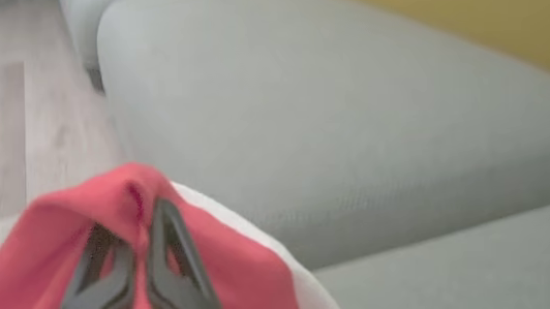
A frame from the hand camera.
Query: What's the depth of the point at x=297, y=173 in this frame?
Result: 22.9 in.
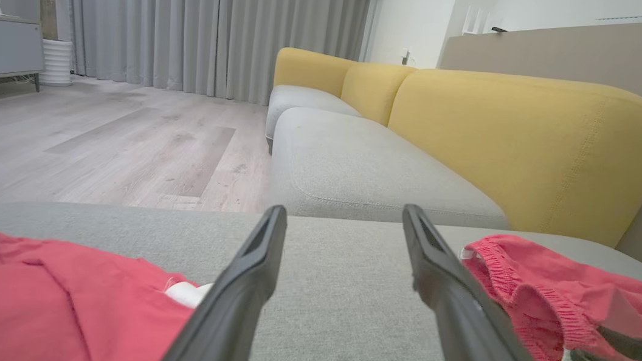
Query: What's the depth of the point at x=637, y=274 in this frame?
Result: 16.5 in.
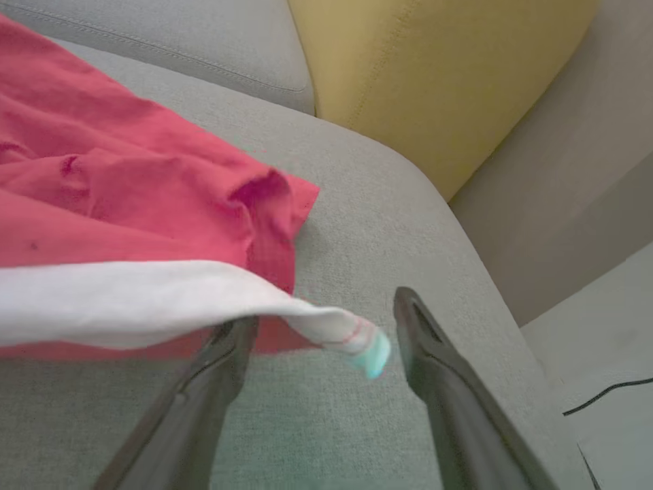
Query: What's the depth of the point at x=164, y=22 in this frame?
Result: 18.5 in.
